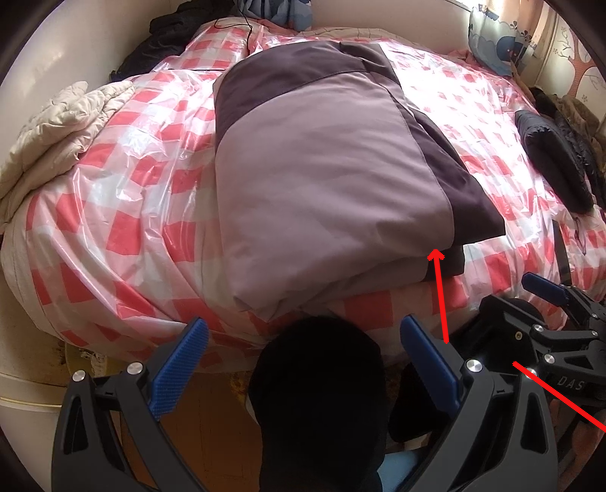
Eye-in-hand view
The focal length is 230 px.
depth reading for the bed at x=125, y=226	0.237m
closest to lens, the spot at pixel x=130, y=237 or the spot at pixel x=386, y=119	the spot at pixel x=386, y=119
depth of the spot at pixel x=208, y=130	0.391m
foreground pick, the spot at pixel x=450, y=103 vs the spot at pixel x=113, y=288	the spot at pixel x=113, y=288
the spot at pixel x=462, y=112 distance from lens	0.480m
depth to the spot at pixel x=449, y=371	0.065m
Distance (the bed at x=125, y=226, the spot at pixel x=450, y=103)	0.853m
